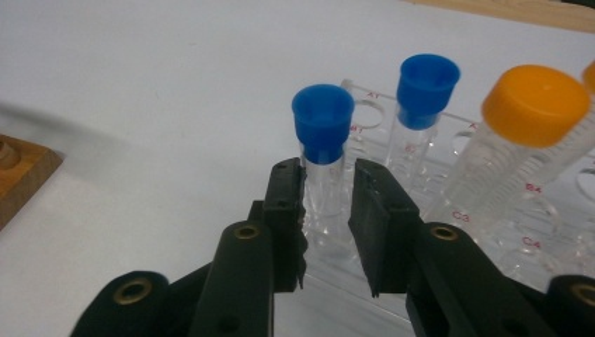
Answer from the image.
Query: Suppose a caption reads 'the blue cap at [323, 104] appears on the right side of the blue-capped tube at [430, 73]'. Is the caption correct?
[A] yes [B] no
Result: B
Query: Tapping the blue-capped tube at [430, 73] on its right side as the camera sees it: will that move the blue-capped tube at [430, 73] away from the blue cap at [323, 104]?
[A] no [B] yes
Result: A
